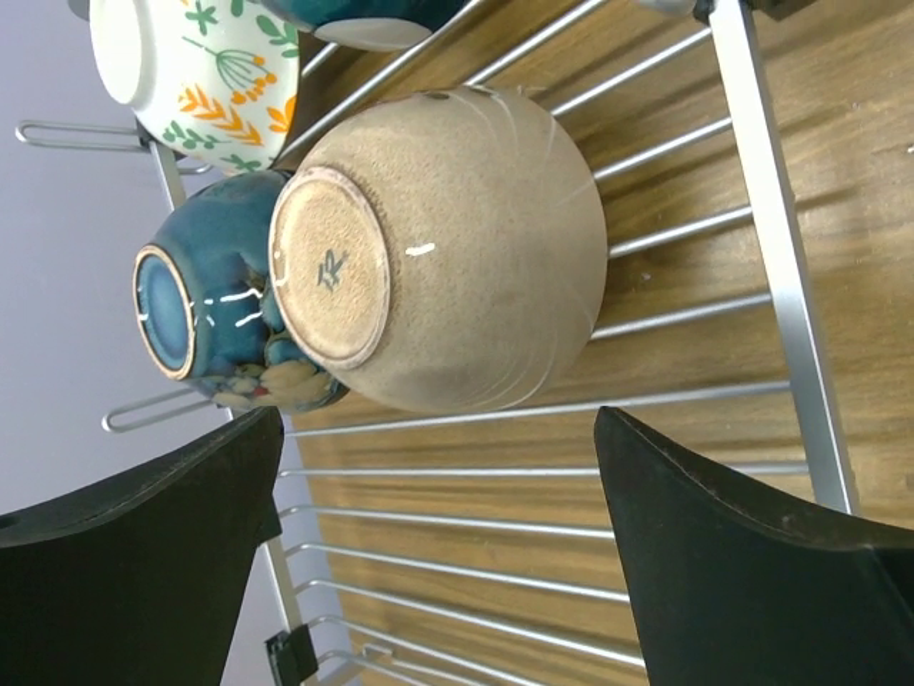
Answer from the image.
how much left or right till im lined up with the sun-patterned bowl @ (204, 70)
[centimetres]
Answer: 10.5 centimetres left
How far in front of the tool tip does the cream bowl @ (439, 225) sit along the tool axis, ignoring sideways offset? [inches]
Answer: 1.5 inches
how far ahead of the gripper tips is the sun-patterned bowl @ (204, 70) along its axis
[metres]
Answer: 0.168 metres
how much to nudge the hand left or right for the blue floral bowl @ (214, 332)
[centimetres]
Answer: 9.6 centimetres left
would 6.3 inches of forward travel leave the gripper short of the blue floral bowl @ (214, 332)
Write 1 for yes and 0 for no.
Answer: 0
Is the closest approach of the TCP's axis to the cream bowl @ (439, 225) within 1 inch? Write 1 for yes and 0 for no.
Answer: 0
